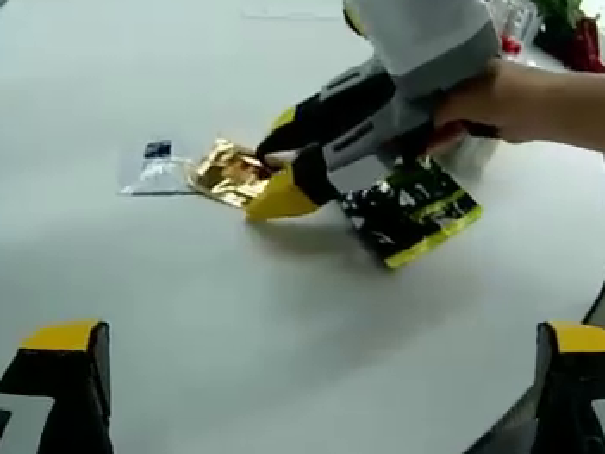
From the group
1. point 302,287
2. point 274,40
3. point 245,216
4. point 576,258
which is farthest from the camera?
point 274,40

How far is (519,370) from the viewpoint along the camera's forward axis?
0.660ft

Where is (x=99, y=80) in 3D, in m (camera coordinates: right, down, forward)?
(-0.217, -0.142, 0.317)

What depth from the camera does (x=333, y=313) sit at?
21.4 cm

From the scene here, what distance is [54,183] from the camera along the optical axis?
0.226 metres

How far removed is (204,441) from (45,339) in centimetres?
10.3

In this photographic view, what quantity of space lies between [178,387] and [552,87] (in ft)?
0.833

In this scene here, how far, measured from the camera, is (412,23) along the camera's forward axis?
0.143 meters

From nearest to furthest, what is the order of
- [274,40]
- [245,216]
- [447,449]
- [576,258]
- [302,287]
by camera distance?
[447,449]
[302,287]
[245,216]
[576,258]
[274,40]

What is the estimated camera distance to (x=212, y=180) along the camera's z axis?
0.262 m

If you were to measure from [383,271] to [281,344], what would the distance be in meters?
0.085

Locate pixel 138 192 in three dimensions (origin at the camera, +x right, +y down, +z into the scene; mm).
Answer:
(-116, -21, 240)

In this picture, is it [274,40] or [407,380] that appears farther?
[274,40]

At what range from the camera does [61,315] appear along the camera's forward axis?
0.566ft

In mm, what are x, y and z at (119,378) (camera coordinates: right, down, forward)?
(-94, 82, 161)

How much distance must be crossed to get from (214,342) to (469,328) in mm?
159

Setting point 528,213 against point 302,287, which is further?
point 528,213

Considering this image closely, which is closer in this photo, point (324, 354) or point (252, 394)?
point (252, 394)

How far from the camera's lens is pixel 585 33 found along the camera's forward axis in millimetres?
747

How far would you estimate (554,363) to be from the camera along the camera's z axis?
7.6cm

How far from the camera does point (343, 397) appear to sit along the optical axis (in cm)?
18.1

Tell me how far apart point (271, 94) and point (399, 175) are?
15.6cm

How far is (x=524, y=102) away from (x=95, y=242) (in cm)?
26.8
